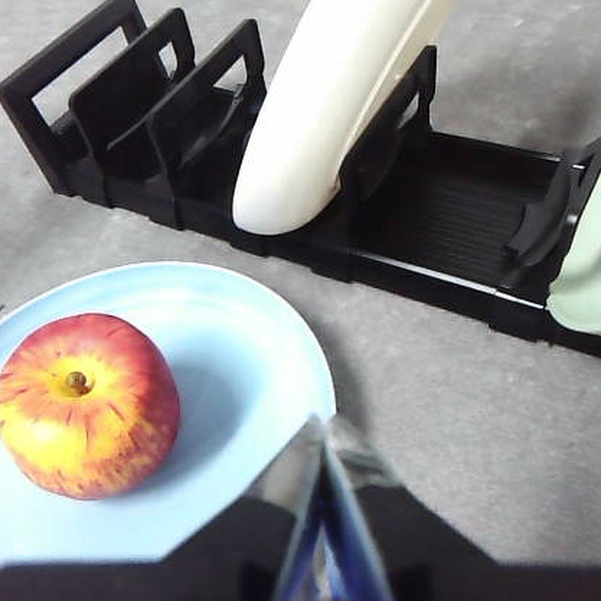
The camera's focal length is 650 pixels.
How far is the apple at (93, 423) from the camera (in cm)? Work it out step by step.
Actual span ≈ 7.3 cm
Endpoints: (45, 325), (127, 490)
Apparent span = √((127 − 45)² + (490 − 325)²) = 184 px
Depth = focal length × actual span / apparent span = 650 × 7.3 / 184 = 25.8 cm
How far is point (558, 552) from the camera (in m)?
0.249
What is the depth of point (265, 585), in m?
0.071
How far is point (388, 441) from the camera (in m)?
0.287
